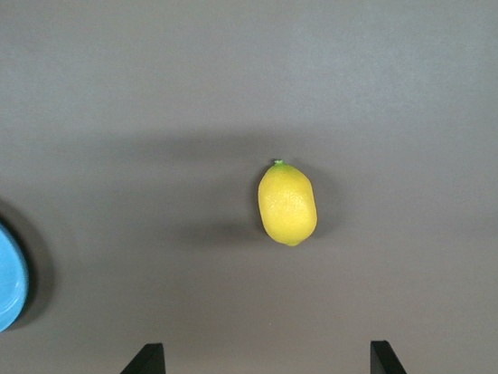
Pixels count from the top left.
The lateral and vertical move bringing the gripper in line with the lemon at pixel (287, 210) is 1 centimetre right and 5 centimetres up.
In the left-right direction, the blue plate at pixel (13, 262) is displaced from the claw by 33 centimetres left.
Moving straight along its axis, the tool tip reaches the level of the lemon at pixel (287, 210) after 20 centimetres.
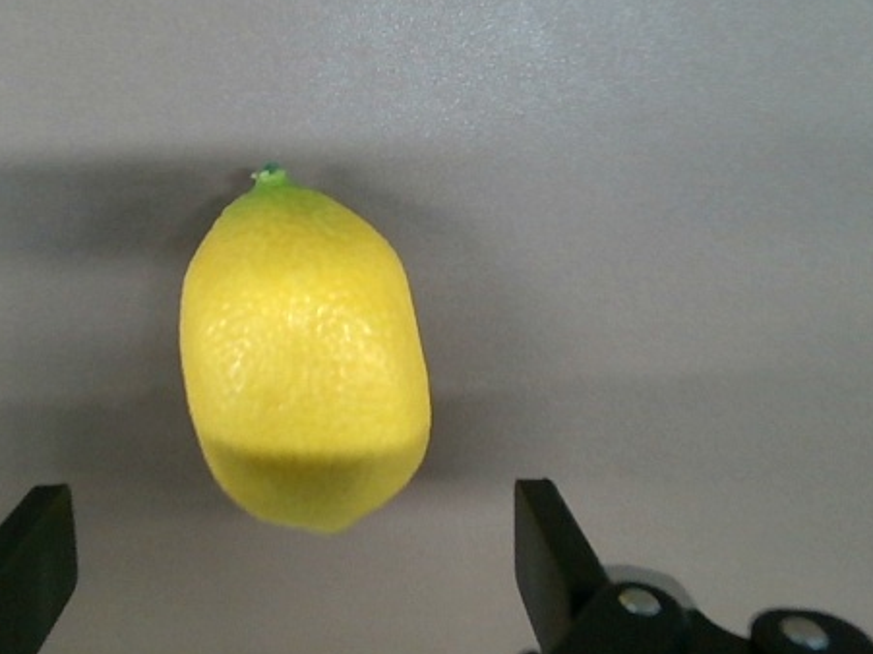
The lateral and vertical move bringing the gripper in line with the lemon at pixel (308, 399) is 0 centimetres right and 2 centimetres up.
